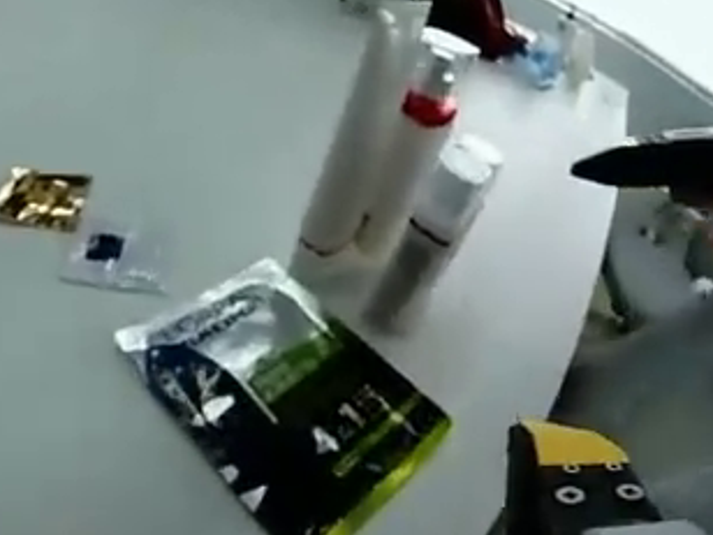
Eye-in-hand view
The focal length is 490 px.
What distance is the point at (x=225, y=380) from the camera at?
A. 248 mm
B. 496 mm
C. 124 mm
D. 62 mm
A.
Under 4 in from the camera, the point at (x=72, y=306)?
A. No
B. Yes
A.
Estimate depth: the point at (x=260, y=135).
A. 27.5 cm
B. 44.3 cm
B.
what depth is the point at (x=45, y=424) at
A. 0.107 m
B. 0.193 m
B.
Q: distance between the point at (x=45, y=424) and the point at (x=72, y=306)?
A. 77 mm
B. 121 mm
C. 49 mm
A.
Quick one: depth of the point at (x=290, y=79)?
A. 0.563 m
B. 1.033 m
A.
